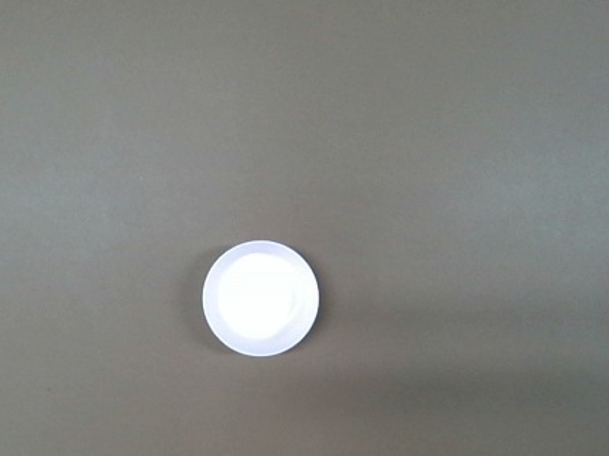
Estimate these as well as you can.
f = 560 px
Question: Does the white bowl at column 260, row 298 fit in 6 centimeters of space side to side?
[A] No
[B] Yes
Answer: A

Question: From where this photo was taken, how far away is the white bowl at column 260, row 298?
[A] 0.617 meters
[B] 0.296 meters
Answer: A

